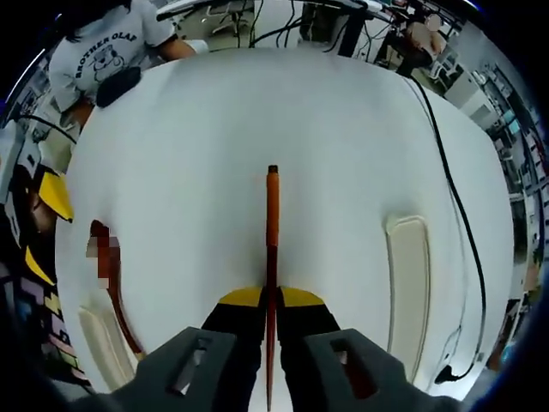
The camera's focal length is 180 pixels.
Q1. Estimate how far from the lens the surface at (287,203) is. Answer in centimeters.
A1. Roughly 13.6 centimeters.

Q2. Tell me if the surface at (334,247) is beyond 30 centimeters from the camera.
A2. No.

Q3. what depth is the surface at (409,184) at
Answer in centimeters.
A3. 14.6 centimeters from the camera.

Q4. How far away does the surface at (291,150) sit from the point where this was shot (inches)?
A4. Its depth is about 5.8 inches.

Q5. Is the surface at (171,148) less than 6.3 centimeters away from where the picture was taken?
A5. No.

